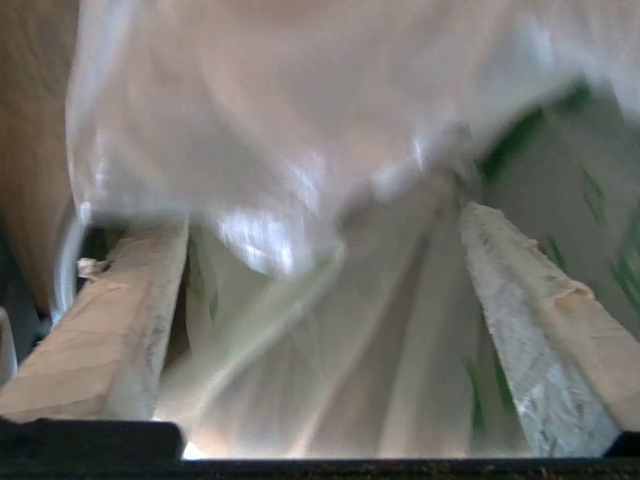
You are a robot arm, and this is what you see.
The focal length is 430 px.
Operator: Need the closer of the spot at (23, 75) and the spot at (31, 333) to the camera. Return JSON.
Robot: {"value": "spot at (23, 75)"}
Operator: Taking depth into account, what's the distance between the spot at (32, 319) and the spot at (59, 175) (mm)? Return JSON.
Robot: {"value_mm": 249}
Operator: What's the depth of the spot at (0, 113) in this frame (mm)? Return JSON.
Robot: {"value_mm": 390}
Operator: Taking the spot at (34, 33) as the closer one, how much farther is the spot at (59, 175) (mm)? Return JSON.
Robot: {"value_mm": 118}
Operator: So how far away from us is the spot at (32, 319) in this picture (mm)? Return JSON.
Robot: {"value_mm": 577}
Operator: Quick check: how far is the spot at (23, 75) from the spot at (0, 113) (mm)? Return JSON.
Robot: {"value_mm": 57}
